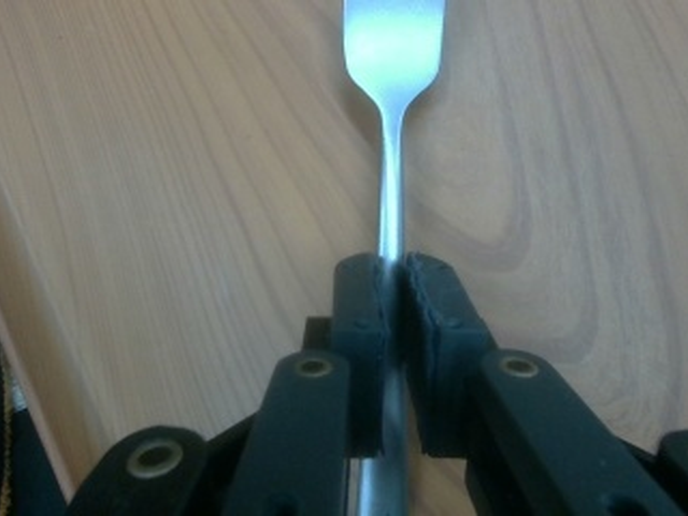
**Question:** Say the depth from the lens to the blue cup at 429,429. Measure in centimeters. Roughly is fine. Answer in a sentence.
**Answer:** I don't see the blue cup anywhere in the frame.

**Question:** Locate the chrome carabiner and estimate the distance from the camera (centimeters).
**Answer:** The camera can't see the chrome carabiner from here.

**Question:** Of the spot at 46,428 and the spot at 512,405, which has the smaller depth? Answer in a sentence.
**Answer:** That's the spot at 512,405.

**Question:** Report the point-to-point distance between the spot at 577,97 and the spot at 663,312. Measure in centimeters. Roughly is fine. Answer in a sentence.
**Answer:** That's roughly 6 cm.

